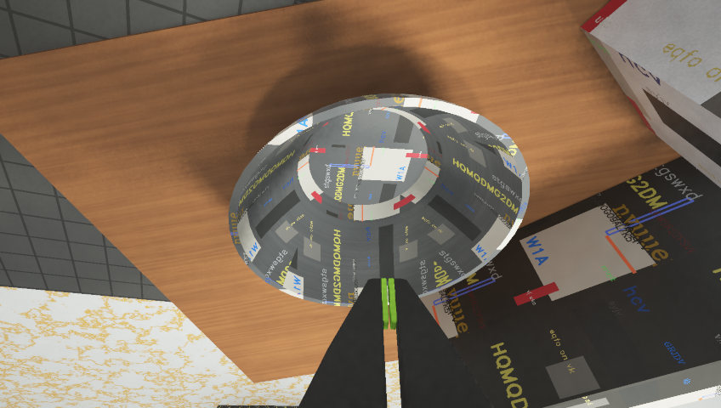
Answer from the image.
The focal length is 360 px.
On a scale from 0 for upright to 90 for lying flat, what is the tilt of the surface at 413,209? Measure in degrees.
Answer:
Roughly 35 degrees.
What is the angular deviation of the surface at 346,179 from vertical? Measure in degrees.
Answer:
Roughly 90 degrees.
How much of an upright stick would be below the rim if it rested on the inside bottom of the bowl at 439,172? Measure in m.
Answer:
Roughly 0.05 m.
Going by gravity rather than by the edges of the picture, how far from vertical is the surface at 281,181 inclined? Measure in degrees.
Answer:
Roughly 34 degrees.
